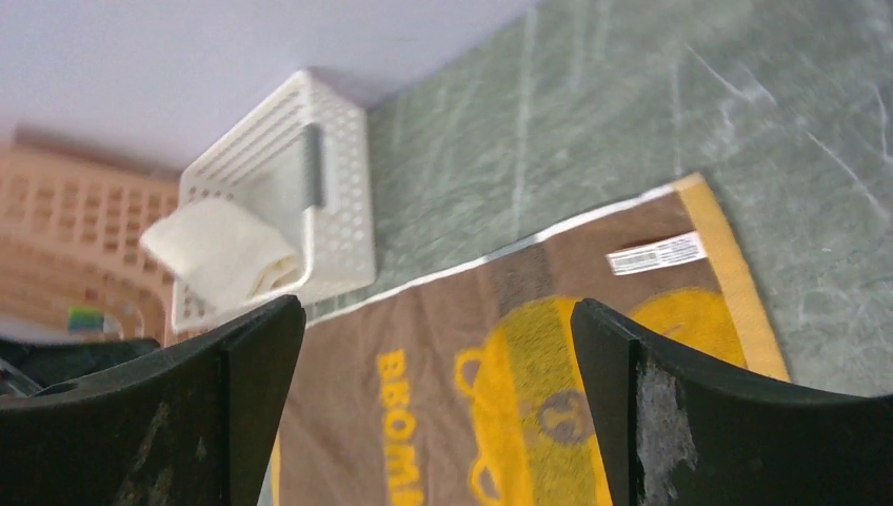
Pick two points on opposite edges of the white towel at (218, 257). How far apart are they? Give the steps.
Actual span: about 11.3 cm
Opposite edges: (190, 290), (256, 216)
Span in pixels = sqrt((256 - 190)^2 + (290 - 216)^2) = 99 px
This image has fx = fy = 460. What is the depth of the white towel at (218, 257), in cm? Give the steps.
Depth = focal length * actual span / span in pixels = 460 * 11.3 / 99 = 52.5 cm
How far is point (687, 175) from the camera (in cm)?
27.9
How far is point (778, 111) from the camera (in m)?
0.25
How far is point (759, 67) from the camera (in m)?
0.26
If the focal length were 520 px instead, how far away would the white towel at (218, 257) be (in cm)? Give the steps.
Depth = focal length * actual span / span in pixels = 520 * 11.3 / 99 = 59.4 cm
